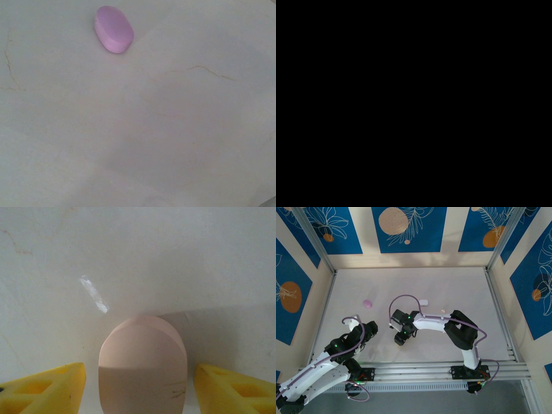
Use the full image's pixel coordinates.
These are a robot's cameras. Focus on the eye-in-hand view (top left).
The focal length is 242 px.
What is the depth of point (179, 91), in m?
0.332
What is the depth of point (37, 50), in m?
0.273
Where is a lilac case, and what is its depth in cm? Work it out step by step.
Position in the image: (114, 28)
Opposite edges: (99, 8), (126, 49)
Span in pixels = √((126 − 99)² + (49 − 8)²) = 49 px
Physical span ≈ 5.9 cm
Depth = focal length × physical span / span in pixels = 242 × 5.9 / 49 = 29.1 cm
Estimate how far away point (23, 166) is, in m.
0.226
